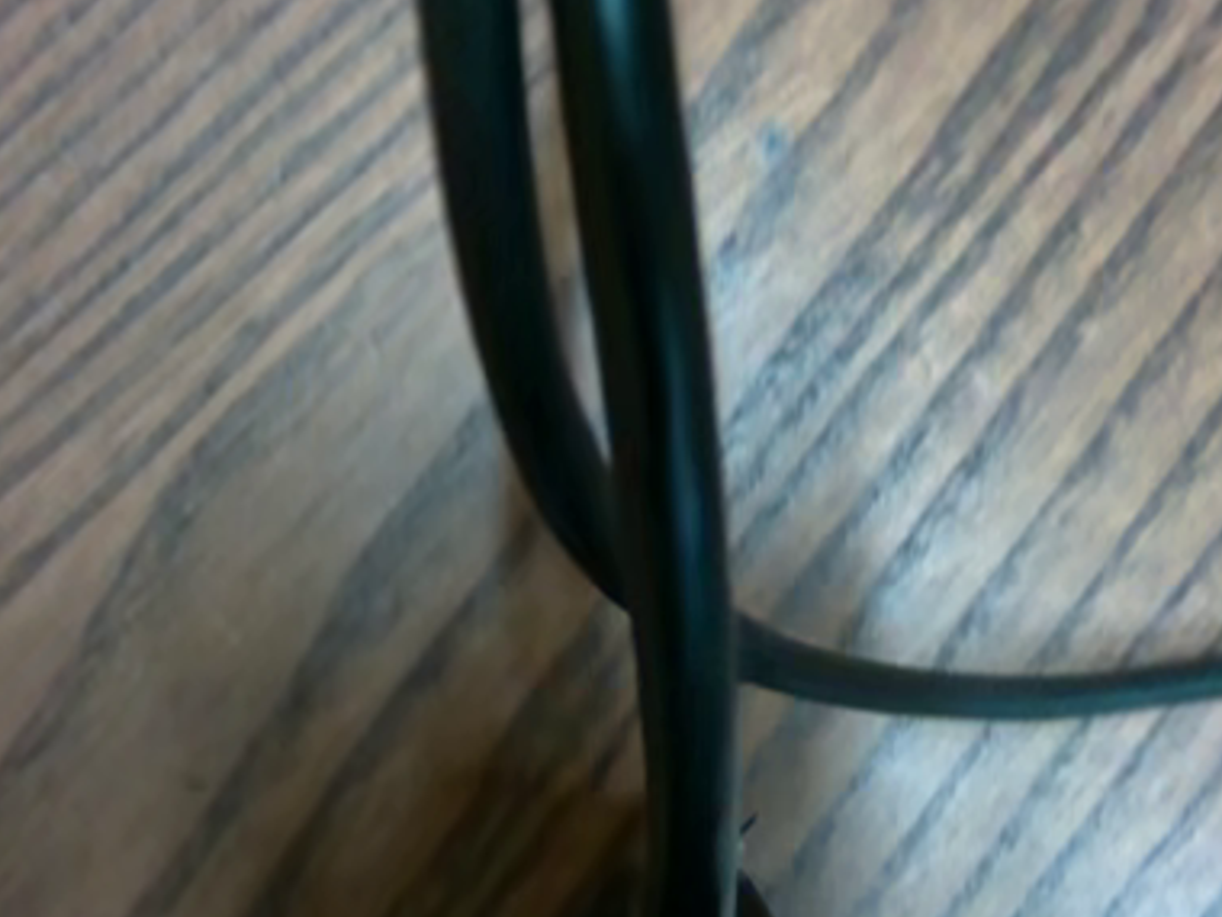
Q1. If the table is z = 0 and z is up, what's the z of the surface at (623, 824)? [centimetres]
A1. approx. 0.0 cm

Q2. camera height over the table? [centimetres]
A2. approx. 10.2 cm

